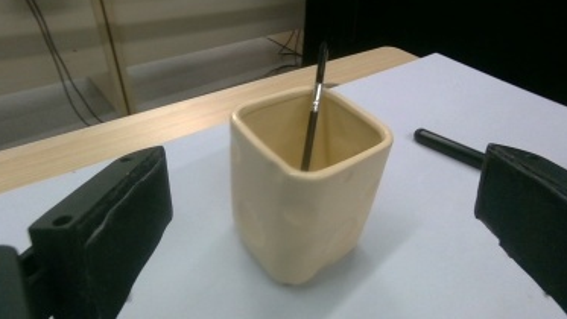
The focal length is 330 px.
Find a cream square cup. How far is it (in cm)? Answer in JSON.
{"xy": [300, 208], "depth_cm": 17.5}
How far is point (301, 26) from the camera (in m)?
1.898
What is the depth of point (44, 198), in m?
0.271
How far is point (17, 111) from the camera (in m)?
1.205
